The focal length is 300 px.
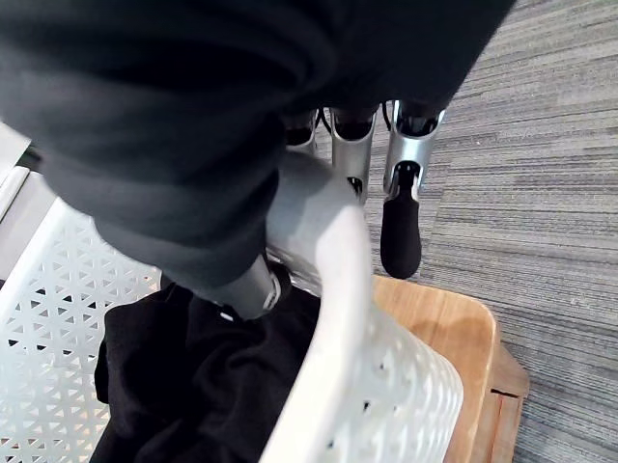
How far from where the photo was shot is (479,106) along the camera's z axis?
69.3 centimetres

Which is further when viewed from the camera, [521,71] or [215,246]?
[521,71]

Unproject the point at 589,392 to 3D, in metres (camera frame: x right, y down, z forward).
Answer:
(0.400, 0.198, 0.408)

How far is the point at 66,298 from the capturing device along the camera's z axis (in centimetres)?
23.9

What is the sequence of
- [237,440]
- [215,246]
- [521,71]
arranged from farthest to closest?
1. [521,71]
2. [237,440]
3. [215,246]

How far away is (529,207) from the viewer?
543mm

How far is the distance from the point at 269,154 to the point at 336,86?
25 millimetres

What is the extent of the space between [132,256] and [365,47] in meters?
0.07

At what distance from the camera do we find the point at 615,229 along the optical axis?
1.496 feet

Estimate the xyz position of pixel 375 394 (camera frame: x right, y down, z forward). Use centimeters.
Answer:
(2.5, 4.6, 9.4)

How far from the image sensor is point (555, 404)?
0.42 metres

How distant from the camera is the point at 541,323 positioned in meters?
0.47

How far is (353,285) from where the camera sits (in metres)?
0.08

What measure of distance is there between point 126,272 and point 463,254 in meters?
0.57

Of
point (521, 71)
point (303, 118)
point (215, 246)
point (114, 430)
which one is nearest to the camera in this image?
point (215, 246)

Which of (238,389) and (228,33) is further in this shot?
(238,389)

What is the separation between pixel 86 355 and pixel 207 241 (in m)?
0.26

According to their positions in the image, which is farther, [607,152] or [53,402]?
[607,152]

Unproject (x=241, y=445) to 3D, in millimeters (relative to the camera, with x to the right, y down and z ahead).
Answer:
(-23, 86, 133)

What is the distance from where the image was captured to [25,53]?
0.04m

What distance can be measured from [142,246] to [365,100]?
65mm

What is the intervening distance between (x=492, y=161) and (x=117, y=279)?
27.10 inches

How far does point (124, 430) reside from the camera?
0.493ft
